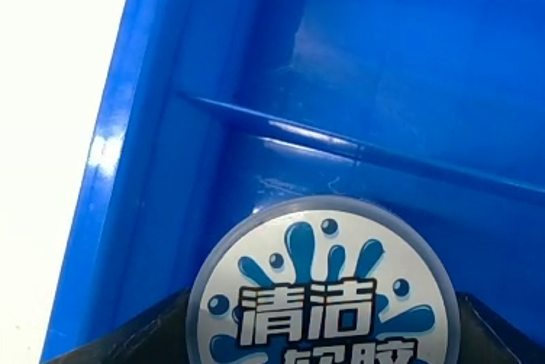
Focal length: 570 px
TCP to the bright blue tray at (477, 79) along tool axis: 4.2 inches.
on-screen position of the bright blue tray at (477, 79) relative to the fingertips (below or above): Above.
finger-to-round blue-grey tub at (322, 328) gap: 0.7 inches.
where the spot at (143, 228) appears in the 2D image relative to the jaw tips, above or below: Above.
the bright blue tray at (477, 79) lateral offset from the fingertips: Right 2.2 inches.
